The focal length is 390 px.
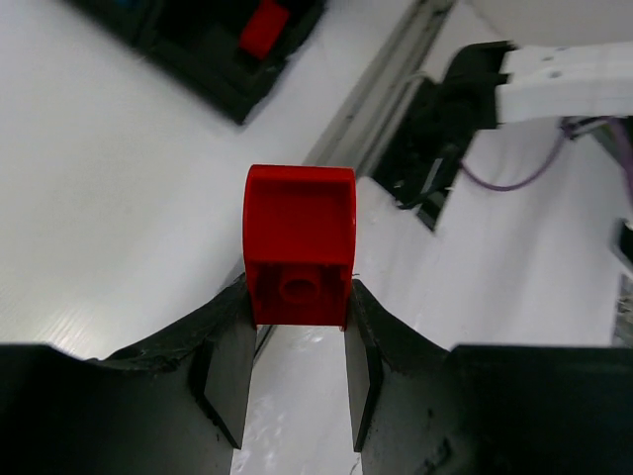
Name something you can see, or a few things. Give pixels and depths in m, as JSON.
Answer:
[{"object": "red brick", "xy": [299, 242], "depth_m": 0.114}]

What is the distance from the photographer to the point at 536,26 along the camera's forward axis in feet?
2.011

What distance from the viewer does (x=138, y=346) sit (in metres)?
0.079

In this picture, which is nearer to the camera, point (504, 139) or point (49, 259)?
point (49, 259)

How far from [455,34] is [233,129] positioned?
412 millimetres

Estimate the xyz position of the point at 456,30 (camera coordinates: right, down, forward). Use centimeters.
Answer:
(22.1, -33.3, 60.7)

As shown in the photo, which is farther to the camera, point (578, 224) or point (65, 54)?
point (578, 224)

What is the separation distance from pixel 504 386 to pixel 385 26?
0.617 meters

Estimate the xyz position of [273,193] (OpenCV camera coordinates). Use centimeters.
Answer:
(-1.3, -1.4, 11.8)

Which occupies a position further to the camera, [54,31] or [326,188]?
[54,31]

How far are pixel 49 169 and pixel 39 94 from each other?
71 mm

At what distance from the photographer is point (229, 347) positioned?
10.2 centimetres

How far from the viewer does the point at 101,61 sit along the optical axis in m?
0.372

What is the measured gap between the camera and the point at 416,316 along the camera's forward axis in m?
0.470

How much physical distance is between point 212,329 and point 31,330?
301mm

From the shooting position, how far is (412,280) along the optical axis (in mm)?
477

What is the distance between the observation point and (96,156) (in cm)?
35.3

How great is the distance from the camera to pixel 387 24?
0.556 meters
